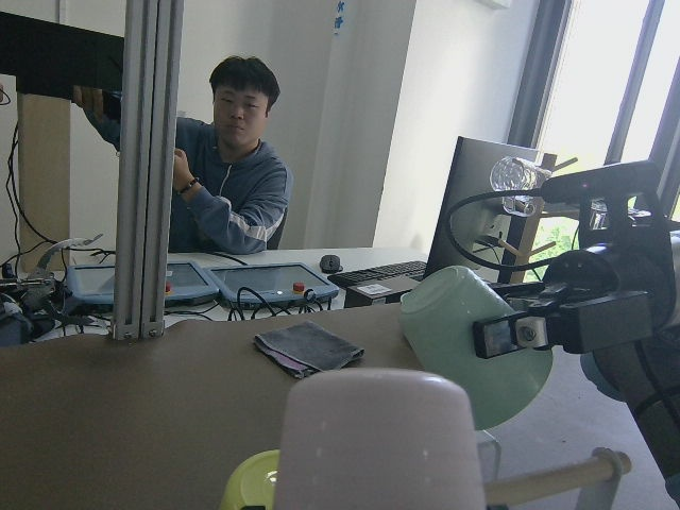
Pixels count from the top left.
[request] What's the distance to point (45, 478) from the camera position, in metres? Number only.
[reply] 0.430
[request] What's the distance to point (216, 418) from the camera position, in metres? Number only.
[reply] 0.552
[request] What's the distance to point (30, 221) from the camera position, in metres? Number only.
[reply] 1.092
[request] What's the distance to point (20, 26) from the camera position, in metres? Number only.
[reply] 0.980
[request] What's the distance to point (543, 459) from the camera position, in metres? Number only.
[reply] 0.575
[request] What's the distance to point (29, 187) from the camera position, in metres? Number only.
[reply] 1.072
